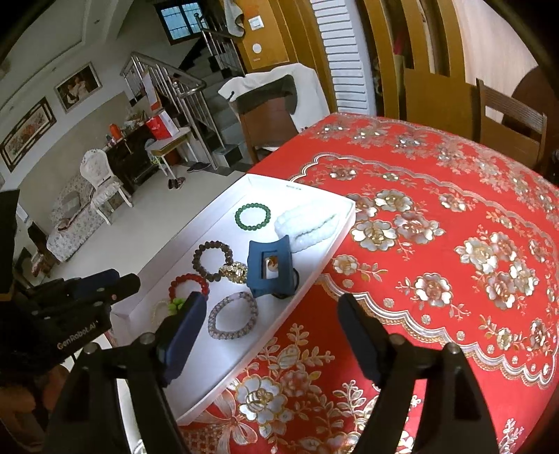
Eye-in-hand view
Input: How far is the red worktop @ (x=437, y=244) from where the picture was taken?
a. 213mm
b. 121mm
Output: a
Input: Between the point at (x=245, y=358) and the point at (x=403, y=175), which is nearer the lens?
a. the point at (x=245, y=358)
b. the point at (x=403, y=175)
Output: a
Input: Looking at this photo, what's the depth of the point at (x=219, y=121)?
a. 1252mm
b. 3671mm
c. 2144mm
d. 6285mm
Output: c
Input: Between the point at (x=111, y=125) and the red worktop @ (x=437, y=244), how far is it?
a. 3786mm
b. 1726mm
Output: a
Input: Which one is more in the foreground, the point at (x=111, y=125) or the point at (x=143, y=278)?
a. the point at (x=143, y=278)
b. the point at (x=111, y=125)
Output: a
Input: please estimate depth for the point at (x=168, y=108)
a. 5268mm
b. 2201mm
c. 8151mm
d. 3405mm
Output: b
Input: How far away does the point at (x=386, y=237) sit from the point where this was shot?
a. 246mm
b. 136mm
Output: a
